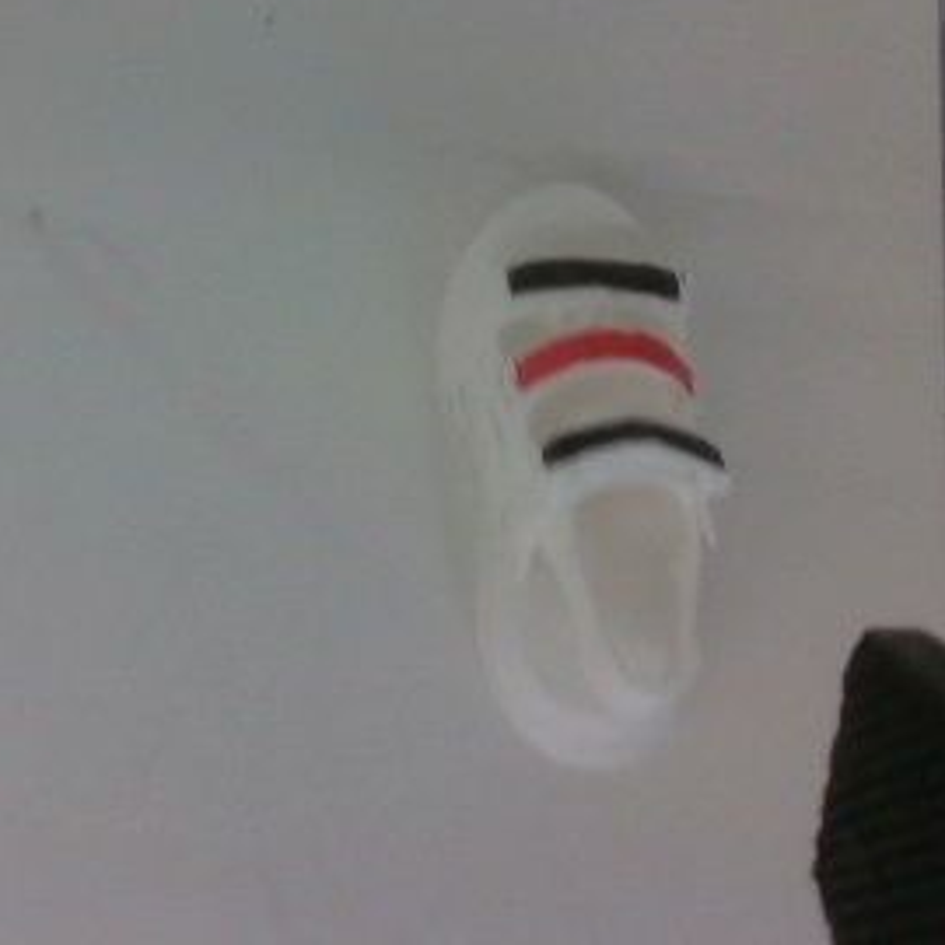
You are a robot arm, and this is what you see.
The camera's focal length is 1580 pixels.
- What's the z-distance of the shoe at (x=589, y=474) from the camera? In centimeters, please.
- 36.9 cm
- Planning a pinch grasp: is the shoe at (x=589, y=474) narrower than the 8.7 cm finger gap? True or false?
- True
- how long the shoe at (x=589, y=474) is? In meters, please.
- 0.142 m
